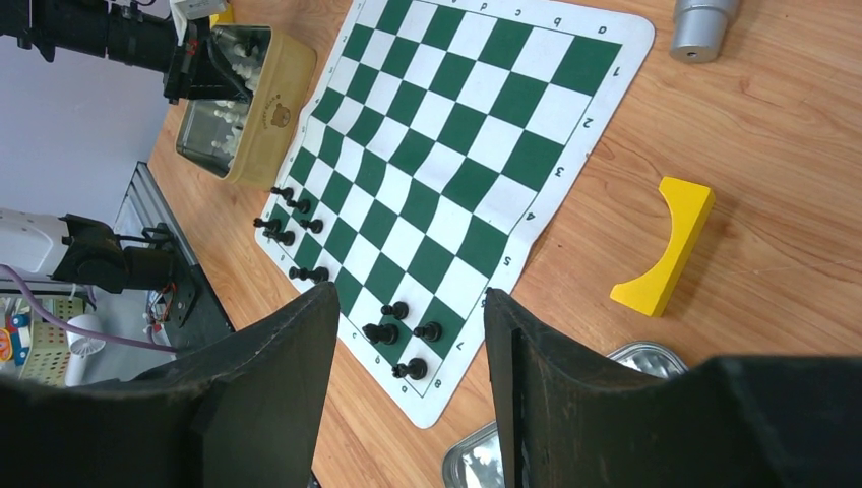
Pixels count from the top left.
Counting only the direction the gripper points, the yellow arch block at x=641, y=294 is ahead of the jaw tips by 1.9 inches.
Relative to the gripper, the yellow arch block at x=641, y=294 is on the right.
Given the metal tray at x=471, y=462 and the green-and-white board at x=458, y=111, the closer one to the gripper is the metal tray.
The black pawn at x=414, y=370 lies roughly 8.2 inches from the fingertips.
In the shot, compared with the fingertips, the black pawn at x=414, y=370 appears lower.
